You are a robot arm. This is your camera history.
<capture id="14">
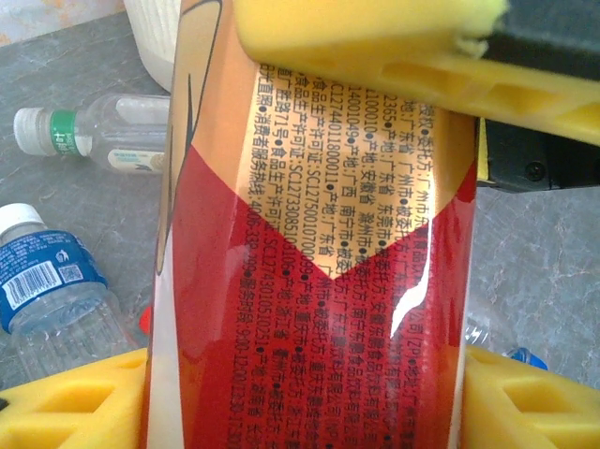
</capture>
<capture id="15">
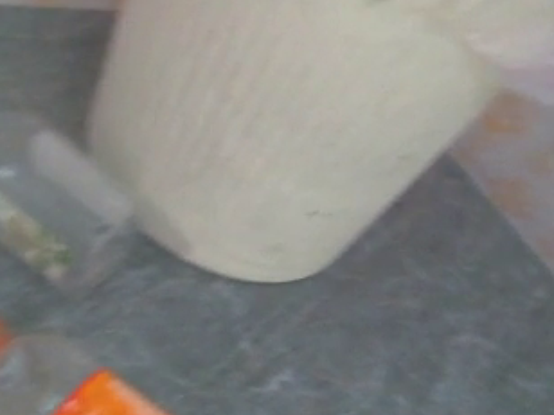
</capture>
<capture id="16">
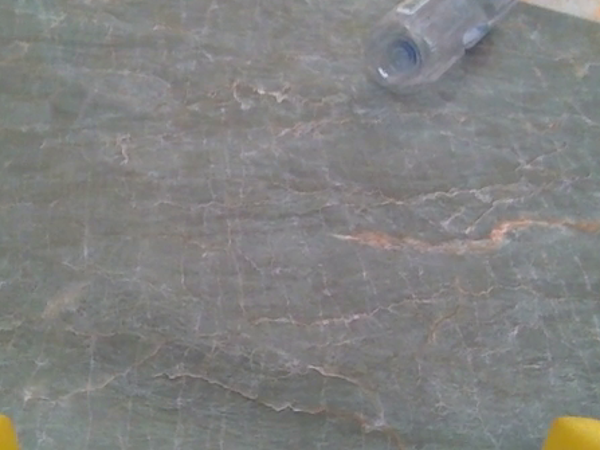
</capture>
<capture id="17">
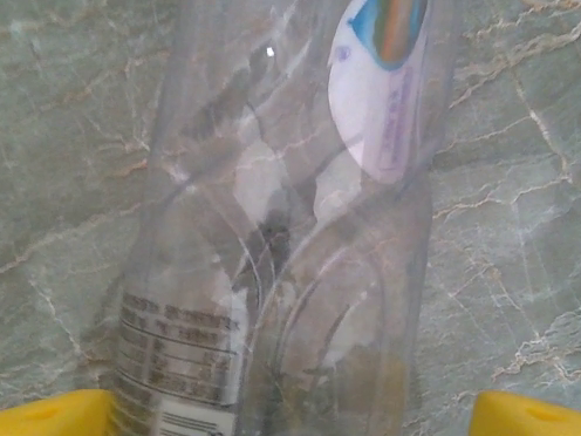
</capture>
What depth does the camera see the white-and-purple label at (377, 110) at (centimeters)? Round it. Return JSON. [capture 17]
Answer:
{"result_cm": 12}
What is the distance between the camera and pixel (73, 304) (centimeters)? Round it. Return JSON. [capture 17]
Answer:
{"result_cm": 11}
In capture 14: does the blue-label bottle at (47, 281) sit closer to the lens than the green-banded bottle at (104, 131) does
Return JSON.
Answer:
{"result": true}
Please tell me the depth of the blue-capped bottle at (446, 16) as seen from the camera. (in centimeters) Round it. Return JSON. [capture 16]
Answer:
{"result_cm": 35}
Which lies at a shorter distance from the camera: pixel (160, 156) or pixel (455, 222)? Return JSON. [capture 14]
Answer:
{"result": "pixel (455, 222)"}
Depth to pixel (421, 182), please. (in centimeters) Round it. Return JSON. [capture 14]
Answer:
{"result_cm": 6}
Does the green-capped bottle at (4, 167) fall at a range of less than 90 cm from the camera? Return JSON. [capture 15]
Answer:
{"result": true}
